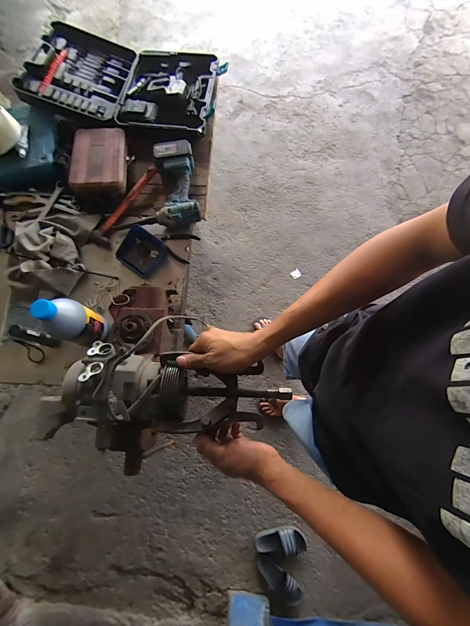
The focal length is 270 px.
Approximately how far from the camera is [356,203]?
160.9 cm

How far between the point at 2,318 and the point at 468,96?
2.698 metres

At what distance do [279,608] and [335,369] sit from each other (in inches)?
52.15

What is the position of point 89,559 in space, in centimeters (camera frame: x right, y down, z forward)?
(-66.1, 111.5, 120.3)

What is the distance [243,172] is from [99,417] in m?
1.686

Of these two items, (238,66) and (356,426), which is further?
(238,66)

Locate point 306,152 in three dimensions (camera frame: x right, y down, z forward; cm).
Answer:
(44.5, -100.8, 170.4)

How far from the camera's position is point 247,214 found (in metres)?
1.632

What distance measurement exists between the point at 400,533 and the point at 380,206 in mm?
1675

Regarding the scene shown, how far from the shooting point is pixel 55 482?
1274mm

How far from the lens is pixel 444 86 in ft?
5.702

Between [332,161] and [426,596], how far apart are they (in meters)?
1.916

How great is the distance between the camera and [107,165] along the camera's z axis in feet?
2.502

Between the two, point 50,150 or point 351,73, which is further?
point 351,73

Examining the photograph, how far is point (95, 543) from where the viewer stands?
3.983 feet

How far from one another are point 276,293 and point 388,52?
5.934 feet

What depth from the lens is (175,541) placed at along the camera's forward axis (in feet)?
4.023

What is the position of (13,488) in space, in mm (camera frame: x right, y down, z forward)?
(-1035, 822, 1241)

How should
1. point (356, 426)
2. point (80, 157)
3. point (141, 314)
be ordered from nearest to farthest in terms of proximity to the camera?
1. point (356, 426)
2. point (141, 314)
3. point (80, 157)

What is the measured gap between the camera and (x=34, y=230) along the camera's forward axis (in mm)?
733

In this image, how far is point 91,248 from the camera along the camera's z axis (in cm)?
77.5

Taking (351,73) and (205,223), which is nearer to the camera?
(205,223)

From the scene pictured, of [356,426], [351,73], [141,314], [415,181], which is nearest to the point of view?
[356,426]
